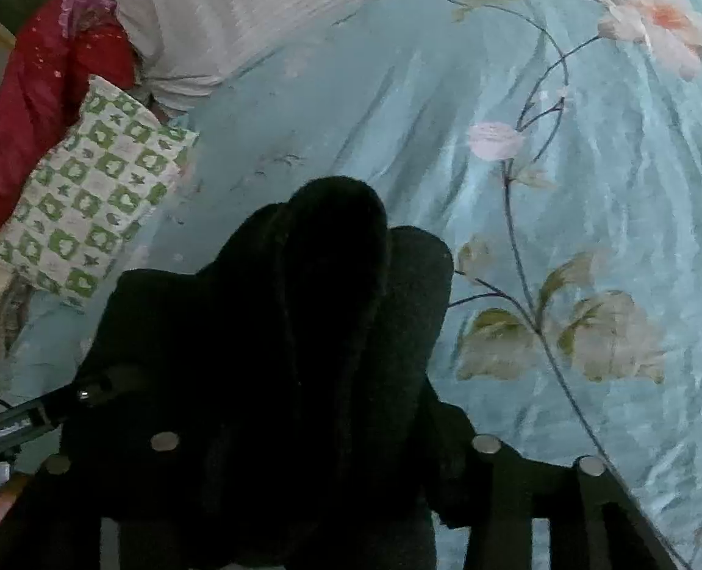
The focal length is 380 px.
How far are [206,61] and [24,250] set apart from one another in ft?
1.337

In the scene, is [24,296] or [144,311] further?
[24,296]

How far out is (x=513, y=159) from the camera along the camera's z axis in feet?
0.561

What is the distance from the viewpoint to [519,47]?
7.63 inches

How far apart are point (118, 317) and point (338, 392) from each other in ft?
0.660

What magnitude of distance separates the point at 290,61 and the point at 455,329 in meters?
0.390

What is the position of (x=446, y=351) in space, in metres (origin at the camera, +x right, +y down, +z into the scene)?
(0.039, 0.027, 0.147)

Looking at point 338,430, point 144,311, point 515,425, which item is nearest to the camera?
point 338,430

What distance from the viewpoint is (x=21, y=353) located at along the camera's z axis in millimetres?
395

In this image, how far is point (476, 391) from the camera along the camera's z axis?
131 millimetres

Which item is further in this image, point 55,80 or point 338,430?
point 55,80

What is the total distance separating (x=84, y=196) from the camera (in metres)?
0.441

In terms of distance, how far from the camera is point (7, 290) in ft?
1.343

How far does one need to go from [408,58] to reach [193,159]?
0.354 meters

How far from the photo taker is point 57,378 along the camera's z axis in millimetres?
383

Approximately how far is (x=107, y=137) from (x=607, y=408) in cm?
64.0

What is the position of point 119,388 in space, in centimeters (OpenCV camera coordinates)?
(-13.1, 6.1, 18.0)

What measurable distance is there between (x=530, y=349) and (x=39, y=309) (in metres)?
0.645

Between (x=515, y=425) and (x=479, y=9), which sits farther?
(x=479, y=9)

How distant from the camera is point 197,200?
0.393 meters

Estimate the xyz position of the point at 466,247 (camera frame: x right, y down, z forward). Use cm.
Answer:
(5.3, -1.7, 16.5)

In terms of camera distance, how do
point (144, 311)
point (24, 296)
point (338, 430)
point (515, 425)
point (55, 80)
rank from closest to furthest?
1. point (338, 430)
2. point (515, 425)
3. point (144, 311)
4. point (55, 80)
5. point (24, 296)

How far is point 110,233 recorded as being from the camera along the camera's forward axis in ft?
1.534
